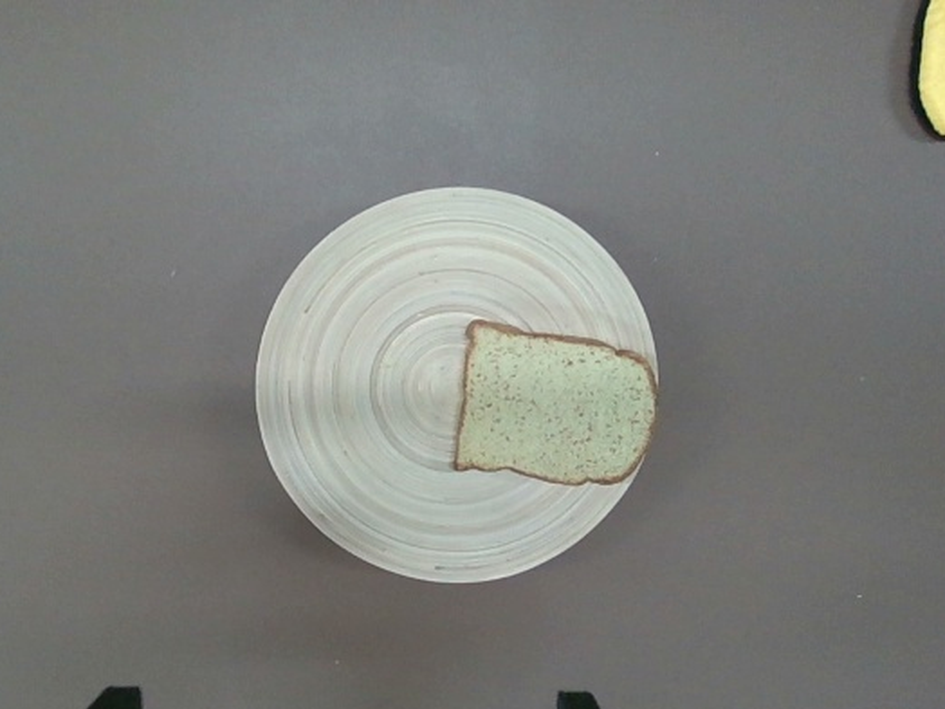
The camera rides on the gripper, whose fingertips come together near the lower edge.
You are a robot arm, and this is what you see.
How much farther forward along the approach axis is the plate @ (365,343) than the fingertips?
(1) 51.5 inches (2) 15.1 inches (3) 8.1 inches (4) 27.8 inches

2

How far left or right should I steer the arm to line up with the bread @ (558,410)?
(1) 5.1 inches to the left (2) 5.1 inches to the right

2

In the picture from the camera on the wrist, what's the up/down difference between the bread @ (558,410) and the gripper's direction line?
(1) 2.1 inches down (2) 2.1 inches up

2

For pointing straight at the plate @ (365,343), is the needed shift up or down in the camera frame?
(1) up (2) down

1

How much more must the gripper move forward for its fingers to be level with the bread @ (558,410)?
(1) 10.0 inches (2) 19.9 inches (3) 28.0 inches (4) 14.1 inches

4

